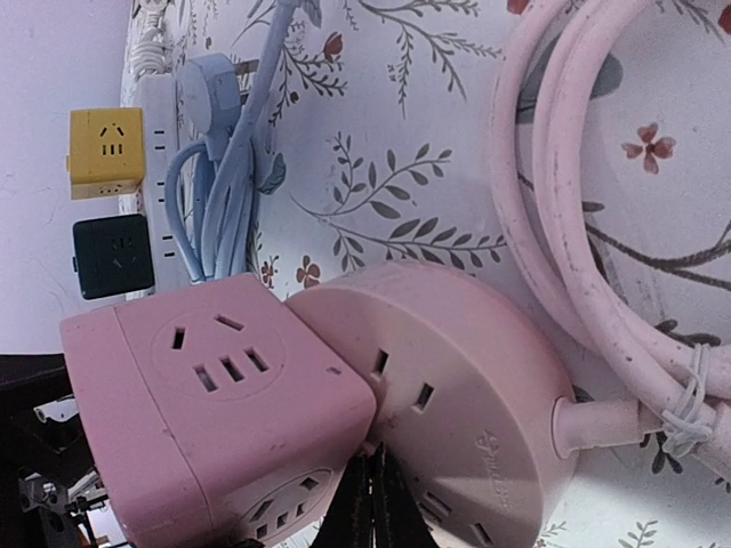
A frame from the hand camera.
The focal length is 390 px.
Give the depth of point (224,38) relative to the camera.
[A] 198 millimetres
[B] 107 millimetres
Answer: [A]
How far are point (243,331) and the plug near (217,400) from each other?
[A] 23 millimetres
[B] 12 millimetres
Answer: [A]
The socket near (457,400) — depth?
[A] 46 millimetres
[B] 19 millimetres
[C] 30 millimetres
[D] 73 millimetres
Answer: [D]
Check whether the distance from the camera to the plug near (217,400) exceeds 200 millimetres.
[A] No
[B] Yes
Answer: [A]
